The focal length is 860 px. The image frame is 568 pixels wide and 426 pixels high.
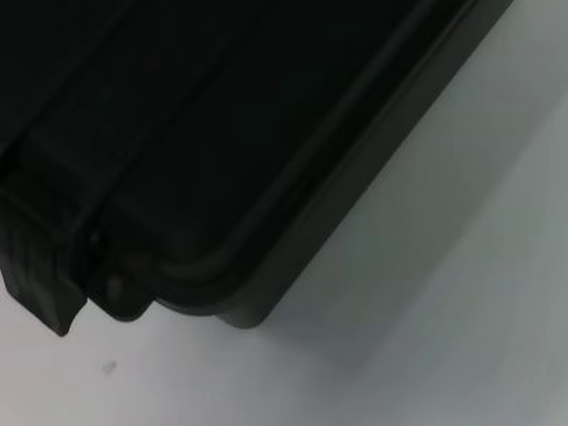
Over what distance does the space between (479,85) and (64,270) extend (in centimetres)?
18.5

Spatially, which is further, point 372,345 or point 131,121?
point 372,345

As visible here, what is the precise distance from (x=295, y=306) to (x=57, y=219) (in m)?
0.124

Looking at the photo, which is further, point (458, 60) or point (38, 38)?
point (458, 60)

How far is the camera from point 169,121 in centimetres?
22.3

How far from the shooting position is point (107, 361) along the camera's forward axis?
32.9 centimetres

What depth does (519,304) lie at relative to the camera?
31.4 centimetres

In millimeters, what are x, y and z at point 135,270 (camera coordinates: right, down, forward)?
(-39, 15, 230)

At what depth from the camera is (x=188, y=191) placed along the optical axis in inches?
8.68

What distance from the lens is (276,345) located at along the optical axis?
1.054 ft

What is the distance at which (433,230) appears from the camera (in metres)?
0.324

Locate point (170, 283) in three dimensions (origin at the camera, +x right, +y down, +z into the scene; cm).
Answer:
(-3.0, 1.8, 22.6)

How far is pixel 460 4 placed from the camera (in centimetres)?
23.4

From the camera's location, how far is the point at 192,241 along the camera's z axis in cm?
21.9

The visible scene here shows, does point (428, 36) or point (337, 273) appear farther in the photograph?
point (337, 273)

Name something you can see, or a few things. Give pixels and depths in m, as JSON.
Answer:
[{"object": "box", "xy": [226, 89], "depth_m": 0.225}, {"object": "latch", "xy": [38, 262], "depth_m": 0.228}]

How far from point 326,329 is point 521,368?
71 millimetres

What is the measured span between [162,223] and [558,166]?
17.2cm
